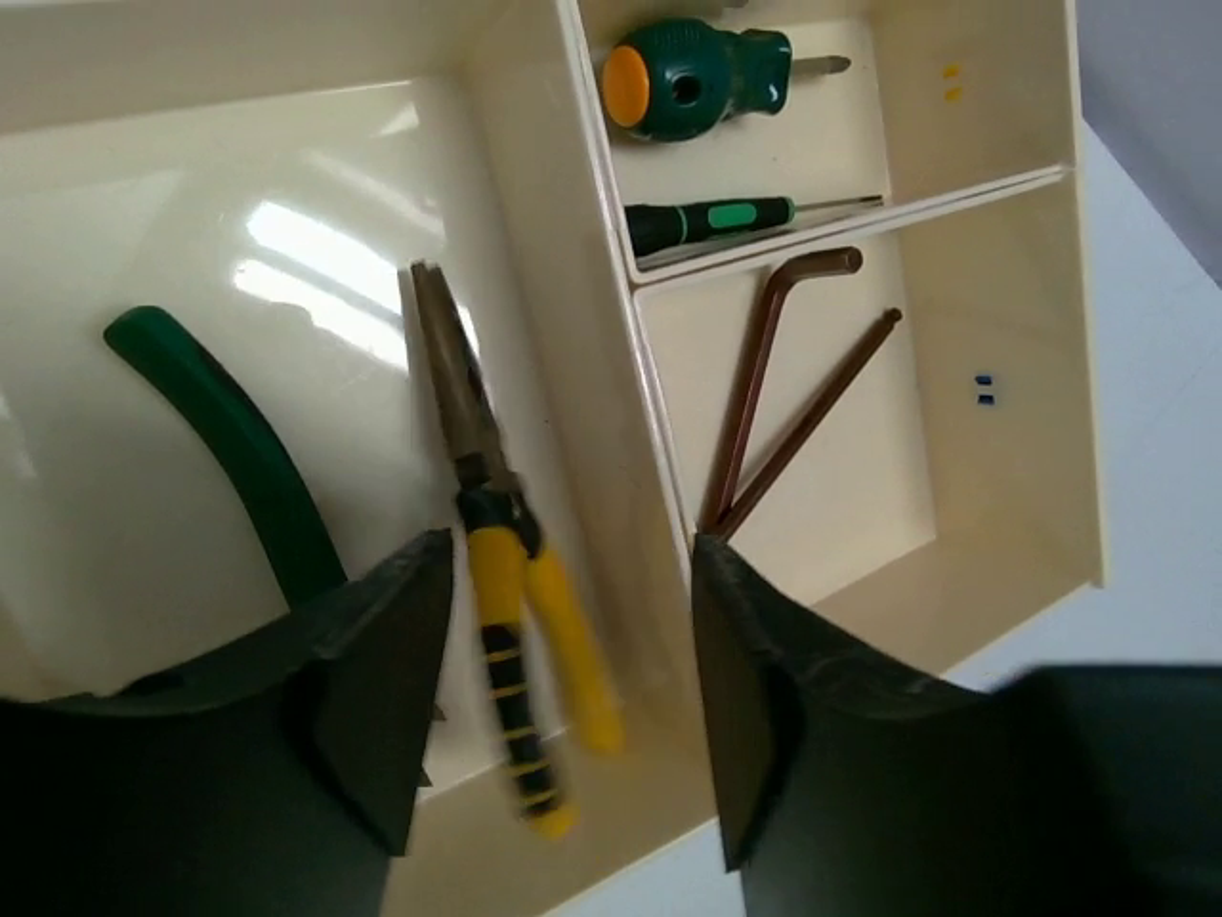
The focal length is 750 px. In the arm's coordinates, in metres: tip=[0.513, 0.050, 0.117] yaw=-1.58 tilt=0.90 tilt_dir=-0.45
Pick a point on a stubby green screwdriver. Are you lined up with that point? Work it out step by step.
Stubby green screwdriver: at (697, 77)
Spot straight below the gripper: (449, 497)
Error right in the picture ≈ 0.068 m
Error up in the picture ≈ 0.123 m
Picture right, in the arm's axes = (cos(yaw), sin(yaw)) = (cos(-1.58), sin(-1.58)) = (-0.009, -1.000)
Picture up, in the arm's axes = (-sin(yaw), cos(yaw)) = (1.000, -0.009)
Move = error right × picture right + error up × picture up = 0.068 × (-0.009, -1.000) + 0.123 × (1.000, -0.009) = (0.122, -0.069) m
Target = tip + move = (0.513, 0.050) + (0.122, -0.069) = (0.635, -0.019) m
Length of the move = √(0.122² + (-0.069)²) = 0.140 m
Lined up (within 0.02 m)? 0.140 ≥ 0.02, so no
